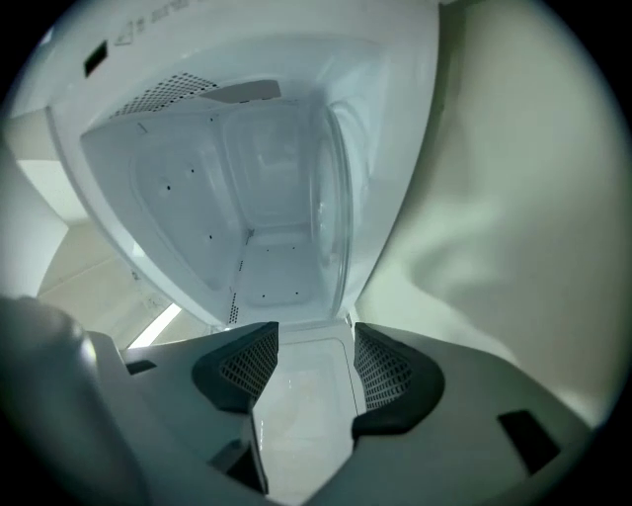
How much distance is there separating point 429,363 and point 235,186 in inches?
15.58

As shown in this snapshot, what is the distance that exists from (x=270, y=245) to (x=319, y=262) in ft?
0.51

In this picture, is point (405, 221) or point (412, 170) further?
point (405, 221)

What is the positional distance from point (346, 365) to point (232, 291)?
0.23 metres

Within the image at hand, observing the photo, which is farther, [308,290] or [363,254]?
[308,290]

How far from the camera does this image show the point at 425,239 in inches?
3.64

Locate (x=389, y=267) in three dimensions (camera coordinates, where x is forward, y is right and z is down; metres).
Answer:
(0.141, 0.075, 0.016)

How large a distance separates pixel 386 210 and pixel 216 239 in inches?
10.21

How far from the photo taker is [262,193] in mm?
331

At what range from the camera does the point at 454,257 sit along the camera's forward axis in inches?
2.74

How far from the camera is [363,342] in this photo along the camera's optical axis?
8.5 cm

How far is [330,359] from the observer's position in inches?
7.81

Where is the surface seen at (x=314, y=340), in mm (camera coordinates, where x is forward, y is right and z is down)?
(214, -2, 139)

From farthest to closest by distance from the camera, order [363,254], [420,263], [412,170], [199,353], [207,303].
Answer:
[207,303]
[363,254]
[420,263]
[412,170]
[199,353]

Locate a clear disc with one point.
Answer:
[331, 199]

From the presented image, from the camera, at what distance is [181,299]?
0.454 feet

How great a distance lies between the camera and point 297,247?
0.36 metres

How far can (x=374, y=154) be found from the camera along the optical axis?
0.07 metres
